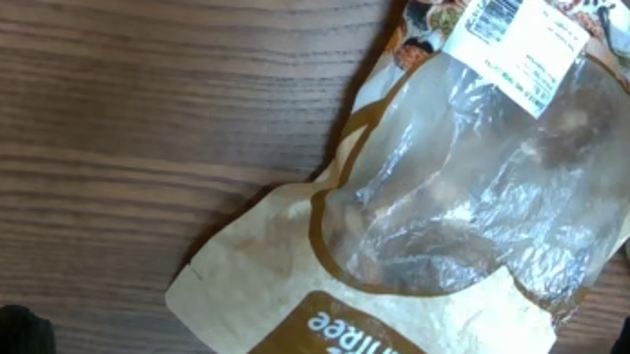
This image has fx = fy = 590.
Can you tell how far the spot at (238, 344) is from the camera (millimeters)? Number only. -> 255
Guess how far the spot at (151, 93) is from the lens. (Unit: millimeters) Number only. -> 255
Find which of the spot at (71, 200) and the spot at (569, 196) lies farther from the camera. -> spot at (71, 200)
